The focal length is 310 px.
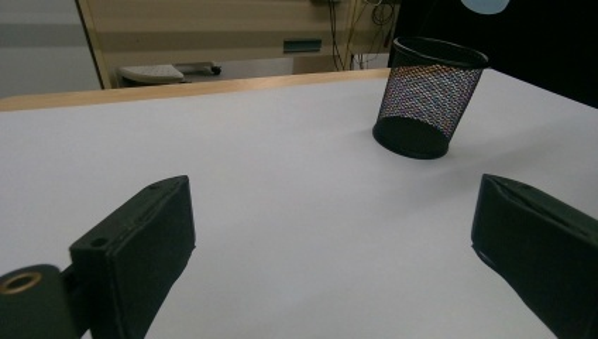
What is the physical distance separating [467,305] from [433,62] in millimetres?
190

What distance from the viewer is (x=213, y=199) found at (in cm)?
23.4

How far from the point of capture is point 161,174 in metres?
0.251

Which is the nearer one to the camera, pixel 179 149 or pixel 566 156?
pixel 179 149

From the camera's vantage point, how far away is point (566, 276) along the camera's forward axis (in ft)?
0.214

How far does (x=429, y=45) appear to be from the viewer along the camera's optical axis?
312 mm

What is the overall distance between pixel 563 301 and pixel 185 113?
1.125 feet

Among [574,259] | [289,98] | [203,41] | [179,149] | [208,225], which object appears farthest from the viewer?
[203,41]

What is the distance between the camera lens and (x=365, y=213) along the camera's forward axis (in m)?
0.236

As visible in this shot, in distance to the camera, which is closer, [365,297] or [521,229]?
[521,229]

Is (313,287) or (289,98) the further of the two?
(289,98)

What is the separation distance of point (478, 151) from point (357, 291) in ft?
0.790

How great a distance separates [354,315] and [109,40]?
1.372m

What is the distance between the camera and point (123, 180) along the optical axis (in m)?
0.242

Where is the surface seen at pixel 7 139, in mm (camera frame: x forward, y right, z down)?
(269, -258, -27)

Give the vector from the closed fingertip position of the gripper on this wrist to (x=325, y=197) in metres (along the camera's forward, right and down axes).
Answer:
(0.135, 0.011, 0.015)

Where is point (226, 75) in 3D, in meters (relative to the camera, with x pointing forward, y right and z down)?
(2.043, -0.489, -0.629)

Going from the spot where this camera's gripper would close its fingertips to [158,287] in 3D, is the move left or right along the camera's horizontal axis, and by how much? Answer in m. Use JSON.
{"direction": "left", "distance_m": 0.043}

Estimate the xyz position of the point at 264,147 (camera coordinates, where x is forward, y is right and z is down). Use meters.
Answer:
(0.300, -0.034, -0.022)

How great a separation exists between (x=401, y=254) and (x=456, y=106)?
158mm

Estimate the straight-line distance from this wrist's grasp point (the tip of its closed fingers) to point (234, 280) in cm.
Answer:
9.9

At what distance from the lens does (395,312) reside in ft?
0.566

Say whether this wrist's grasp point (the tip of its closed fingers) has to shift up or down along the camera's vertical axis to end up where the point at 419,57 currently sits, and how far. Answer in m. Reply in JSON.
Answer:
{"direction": "up", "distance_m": 0.105}

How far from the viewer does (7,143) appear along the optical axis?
26.5cm

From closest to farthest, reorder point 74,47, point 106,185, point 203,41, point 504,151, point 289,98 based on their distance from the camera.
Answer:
point 106,185
point 504,151
point 289,98
point 74,47
point 203,41

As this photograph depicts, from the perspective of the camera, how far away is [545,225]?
0.228ft

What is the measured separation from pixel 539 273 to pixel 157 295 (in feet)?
0.297
